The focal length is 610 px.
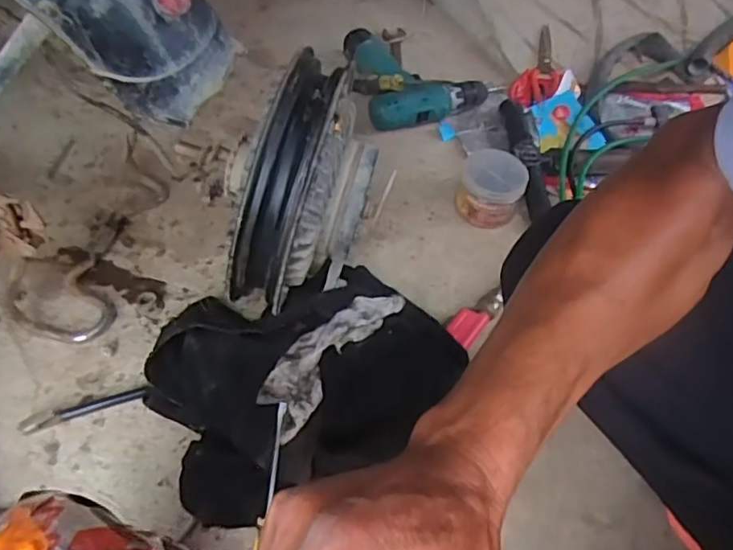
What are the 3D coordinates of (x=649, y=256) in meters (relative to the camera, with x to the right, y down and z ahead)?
(0.147, -0.010, 0.304)

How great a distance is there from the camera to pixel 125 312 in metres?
0.697

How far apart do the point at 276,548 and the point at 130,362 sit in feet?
1.592

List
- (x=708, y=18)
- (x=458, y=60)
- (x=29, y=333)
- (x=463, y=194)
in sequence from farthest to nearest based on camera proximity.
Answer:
(x=708, y=18), (x=458, y=60), (x=463, y=194), (x=29, y=333)

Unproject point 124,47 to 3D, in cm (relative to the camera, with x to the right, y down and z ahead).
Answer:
(-16.0, -15.2, 41.6)

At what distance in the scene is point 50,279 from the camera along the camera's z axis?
72.3 centimetres

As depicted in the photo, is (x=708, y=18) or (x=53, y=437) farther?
(x=708, y=18)

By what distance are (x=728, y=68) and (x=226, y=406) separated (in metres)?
1.003

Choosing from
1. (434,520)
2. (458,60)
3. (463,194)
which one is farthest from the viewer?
(458,60)

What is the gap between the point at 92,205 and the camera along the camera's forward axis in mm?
796

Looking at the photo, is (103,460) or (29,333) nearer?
(103,460)

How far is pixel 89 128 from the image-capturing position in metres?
0.907

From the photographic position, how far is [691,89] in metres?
0.996

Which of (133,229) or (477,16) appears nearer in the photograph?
(133,229)

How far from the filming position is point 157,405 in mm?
587

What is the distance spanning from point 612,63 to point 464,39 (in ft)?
0.822

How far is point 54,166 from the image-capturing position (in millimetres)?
829

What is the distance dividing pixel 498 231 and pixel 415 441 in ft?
1.772

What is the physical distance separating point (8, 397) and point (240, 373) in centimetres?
24.8

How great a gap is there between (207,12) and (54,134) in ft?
1.748

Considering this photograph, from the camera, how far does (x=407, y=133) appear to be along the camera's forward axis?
34.78 inches

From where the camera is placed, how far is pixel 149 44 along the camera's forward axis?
42.1cm

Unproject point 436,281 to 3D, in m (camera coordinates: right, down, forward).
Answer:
(0.087, 0.007, 0.741)
